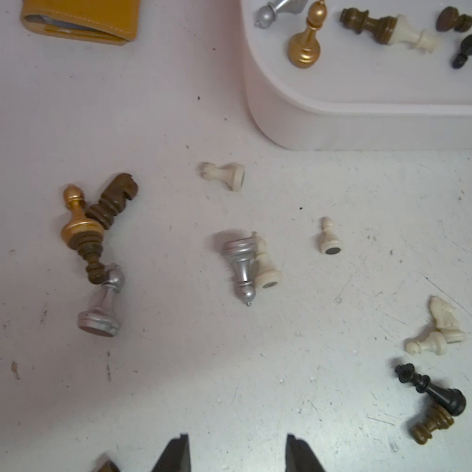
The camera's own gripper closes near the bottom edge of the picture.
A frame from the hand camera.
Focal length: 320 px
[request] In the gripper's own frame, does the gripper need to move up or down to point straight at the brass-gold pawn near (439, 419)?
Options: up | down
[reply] down
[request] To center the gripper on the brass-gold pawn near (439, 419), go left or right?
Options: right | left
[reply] right
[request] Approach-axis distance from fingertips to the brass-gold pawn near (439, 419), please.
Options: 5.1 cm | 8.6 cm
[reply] 8.6 cm
